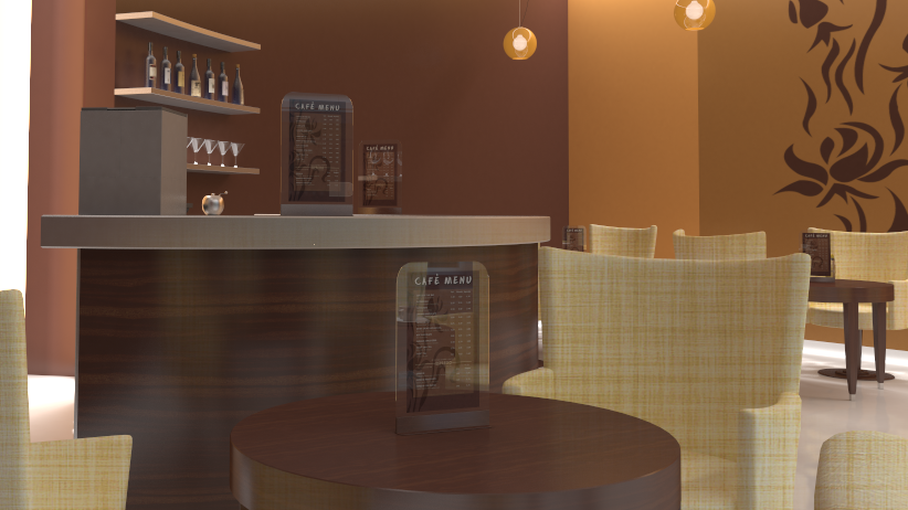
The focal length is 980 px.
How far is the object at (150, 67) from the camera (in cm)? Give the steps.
Opposite edges: (151, 42), (150, 87)
Physical size ≈ 27.3 cm
Size in pixels = √((151 - 150)² + (87 - 42)²) = 45 px
Depth = focal length × physical size / size in pixels = 980 × 27.3 / 45 = 594.5 cm
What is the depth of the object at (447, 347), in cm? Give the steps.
Opposite edges: (440, 264), (440, 430)
Physical size ≈ 33.4 cm
Size in pixels = 430 - 264 = 166 px
Depth = focal length × physical size / size in pixels = 980 × 33.4 / 166 = 197.2 cm
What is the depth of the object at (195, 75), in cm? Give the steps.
Opposite edges: (194, 53), (196, 97)
Physical size ≈ 28.4 cm
Size in pixels = √((196 - 194)² + (97 - 53)²) = 44 px
Depth = focal length × physical size / size in pixels = 980 × 28.4 / 44 = 632.5 cm
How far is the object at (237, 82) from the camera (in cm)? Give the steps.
Opposite edges: (238, 63), (238, 105)
Physical size ≈ 28.8 cm
Size in pixels = 105 - 63 = 42 px
Depth = focal length × physical size / size in pixels = 980 × 28.8 / 42 = 672.0 cm
